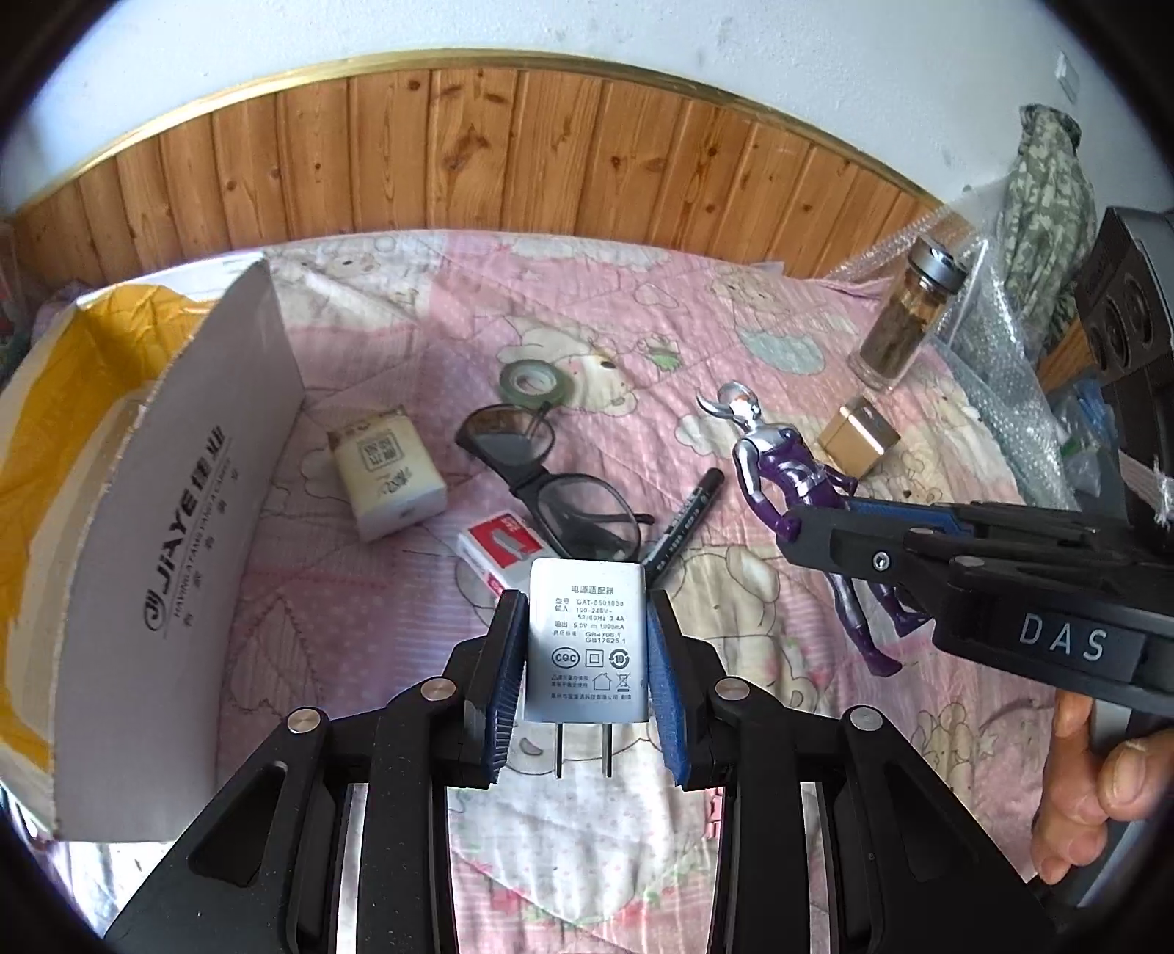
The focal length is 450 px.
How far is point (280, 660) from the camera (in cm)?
18.5
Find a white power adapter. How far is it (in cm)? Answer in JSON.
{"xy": [585, 660], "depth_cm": 10.5}
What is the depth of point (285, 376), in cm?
24.6
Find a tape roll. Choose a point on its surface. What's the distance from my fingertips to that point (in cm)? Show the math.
Where the fingertips would meet: at (580, 604), depth: about 13.1 cm
Tape roll: at (532, 382), depth: about 32.8 cm
Forward = object depth - fingertip depth = 32.8 - 13.1 = 19.7 cm
Right of the fingertips: about -3.6 cm
Down from the fingertips: about -11.1 cm
Distance = sqrt(forward^2 + right^2 + down^2) = sqrt(19.7^2 + (-3.6)^2 + (-11.1)^2) = 22.9 cm
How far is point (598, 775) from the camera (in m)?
0.184
